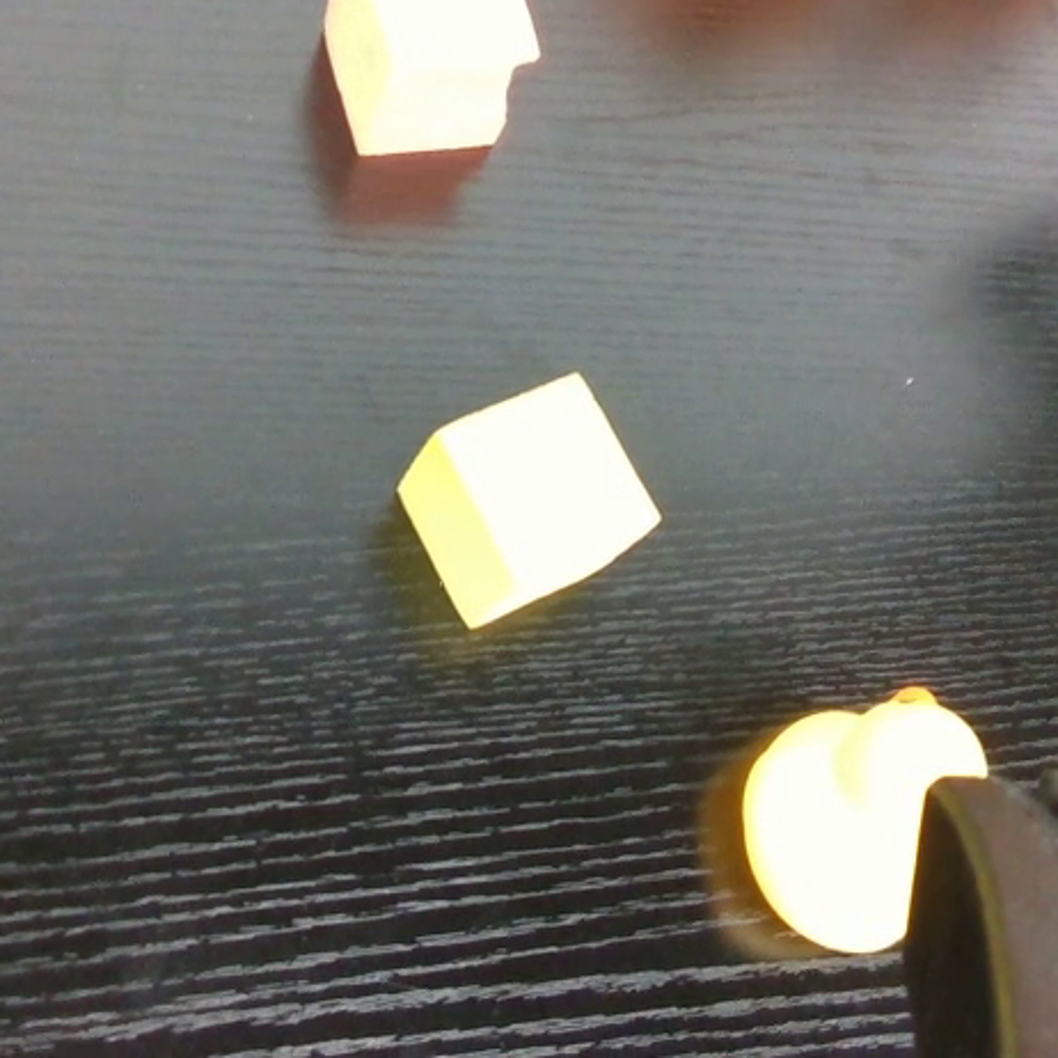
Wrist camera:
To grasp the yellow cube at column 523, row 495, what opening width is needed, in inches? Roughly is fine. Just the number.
2
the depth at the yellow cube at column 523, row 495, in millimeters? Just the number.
284
